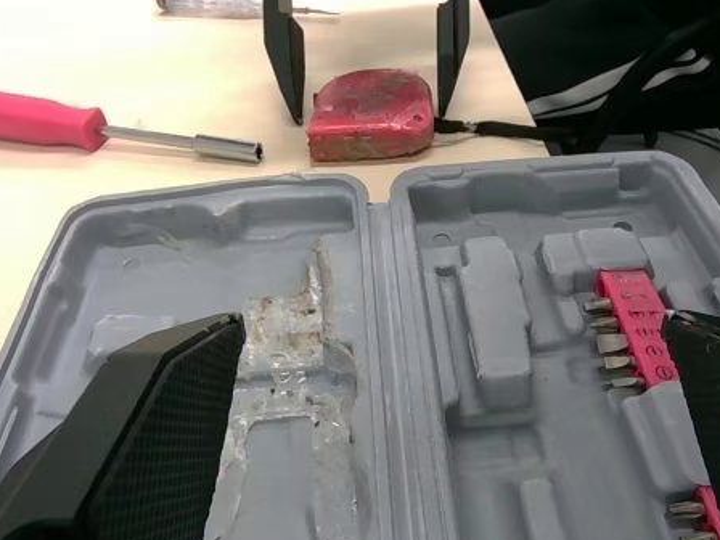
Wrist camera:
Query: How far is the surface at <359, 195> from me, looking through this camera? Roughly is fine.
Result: 10 in
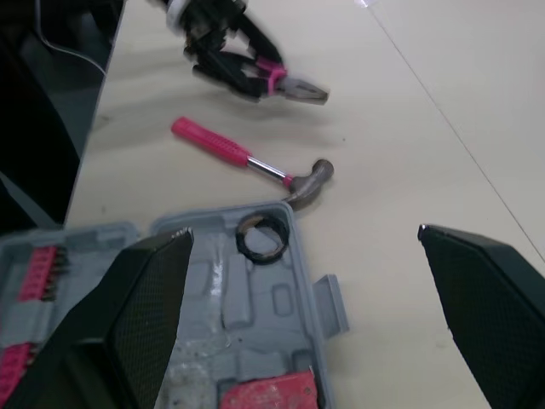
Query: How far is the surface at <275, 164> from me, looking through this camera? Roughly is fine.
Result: 13 in
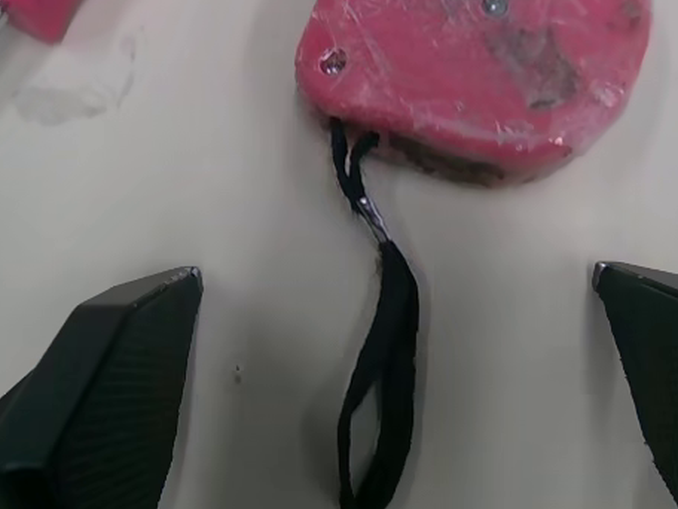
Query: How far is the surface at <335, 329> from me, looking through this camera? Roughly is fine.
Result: 4 in
